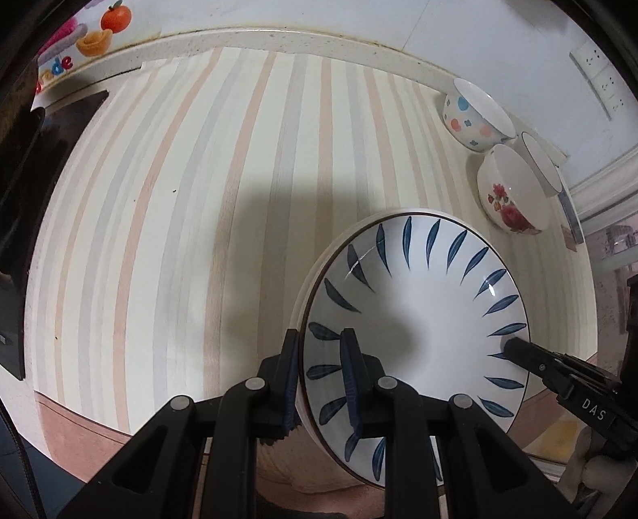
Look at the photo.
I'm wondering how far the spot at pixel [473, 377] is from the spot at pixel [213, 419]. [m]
0.186 metres
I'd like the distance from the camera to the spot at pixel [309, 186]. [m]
0.212 metres
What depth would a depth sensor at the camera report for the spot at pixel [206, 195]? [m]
0.191 metres
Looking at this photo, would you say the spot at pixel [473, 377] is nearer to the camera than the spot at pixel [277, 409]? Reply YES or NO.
NO
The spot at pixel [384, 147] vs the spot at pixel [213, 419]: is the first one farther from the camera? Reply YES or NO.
YES
